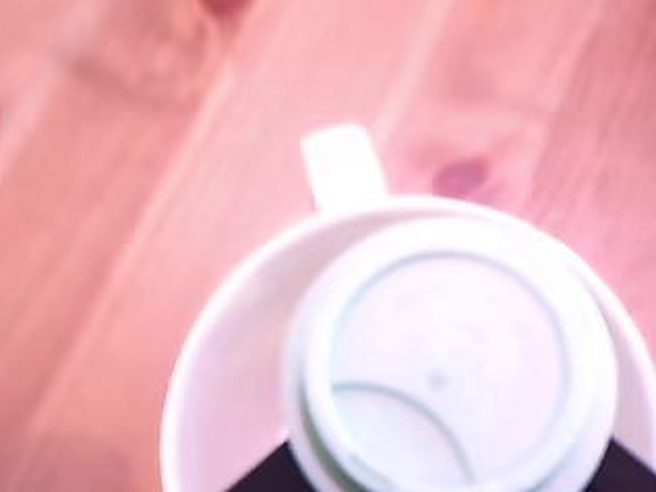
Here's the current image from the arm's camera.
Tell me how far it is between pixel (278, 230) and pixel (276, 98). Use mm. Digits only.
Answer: 40
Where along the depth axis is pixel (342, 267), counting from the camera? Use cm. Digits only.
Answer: 10.2
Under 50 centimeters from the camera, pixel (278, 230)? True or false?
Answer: true
